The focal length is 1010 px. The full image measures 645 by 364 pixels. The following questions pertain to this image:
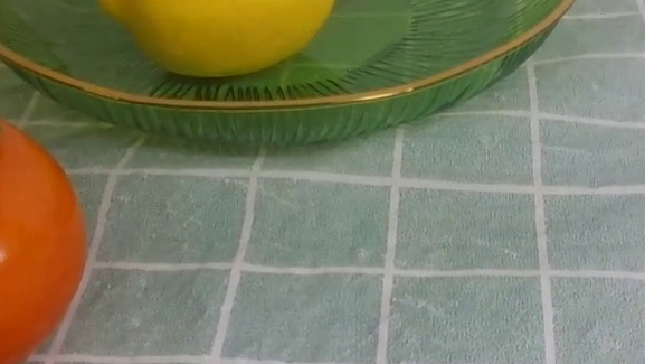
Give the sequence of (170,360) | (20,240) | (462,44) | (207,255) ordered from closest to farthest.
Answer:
(20,240), (170,360), (207,255), (462,44)

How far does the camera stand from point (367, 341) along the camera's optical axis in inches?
11.71

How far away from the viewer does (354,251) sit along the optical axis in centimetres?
32.9

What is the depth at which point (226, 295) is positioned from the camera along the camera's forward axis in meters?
0.317

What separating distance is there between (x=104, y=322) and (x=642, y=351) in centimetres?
16.1

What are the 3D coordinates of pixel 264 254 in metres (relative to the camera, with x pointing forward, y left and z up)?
(0.330, 0.019, -0.024)

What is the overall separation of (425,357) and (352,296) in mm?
34

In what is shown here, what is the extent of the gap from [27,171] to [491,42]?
202 millimetres

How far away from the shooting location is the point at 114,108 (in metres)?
0.354

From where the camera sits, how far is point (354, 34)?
43.4cm

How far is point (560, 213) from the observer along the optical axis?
337 mm

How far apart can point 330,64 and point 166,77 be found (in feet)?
0.217

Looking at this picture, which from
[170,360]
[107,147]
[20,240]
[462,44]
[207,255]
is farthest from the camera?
[462,44]

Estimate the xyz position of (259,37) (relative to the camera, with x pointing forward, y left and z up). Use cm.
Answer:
(38.7, 2.3, 5.4)

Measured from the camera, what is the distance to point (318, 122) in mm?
342

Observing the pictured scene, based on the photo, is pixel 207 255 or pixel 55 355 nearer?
pixel 55 355

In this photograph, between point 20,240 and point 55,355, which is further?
point 55,355

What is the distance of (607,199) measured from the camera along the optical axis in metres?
0.340

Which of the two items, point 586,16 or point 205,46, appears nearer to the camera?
point 205,46

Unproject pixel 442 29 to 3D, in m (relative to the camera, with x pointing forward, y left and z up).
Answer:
(0.431, -0.050, 0.063)

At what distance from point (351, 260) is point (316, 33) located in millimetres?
120

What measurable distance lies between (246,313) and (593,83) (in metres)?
0.172

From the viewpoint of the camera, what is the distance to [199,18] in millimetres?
375
